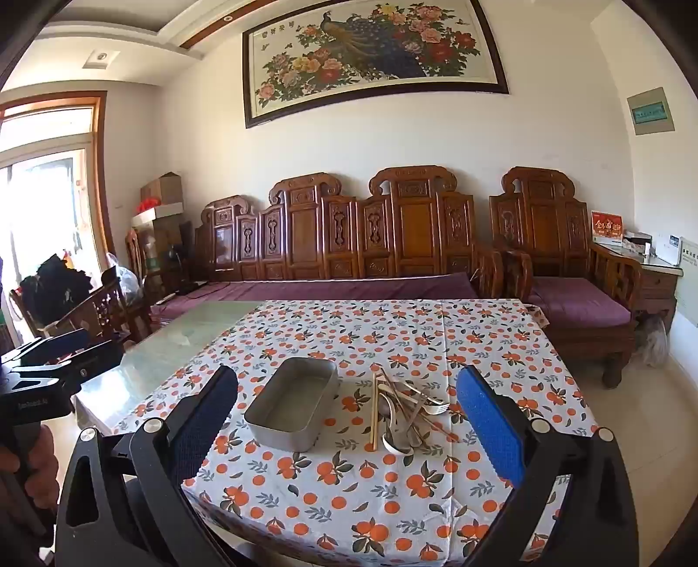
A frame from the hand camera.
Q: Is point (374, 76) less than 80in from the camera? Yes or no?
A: yes
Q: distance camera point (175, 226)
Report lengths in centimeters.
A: 191.9cm
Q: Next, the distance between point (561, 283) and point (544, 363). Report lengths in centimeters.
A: 95.4cm
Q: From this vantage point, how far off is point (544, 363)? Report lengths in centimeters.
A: 48.4cm
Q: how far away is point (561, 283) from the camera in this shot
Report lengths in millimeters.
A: 1116mm
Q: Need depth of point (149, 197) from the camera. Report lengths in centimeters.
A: 184.1cm
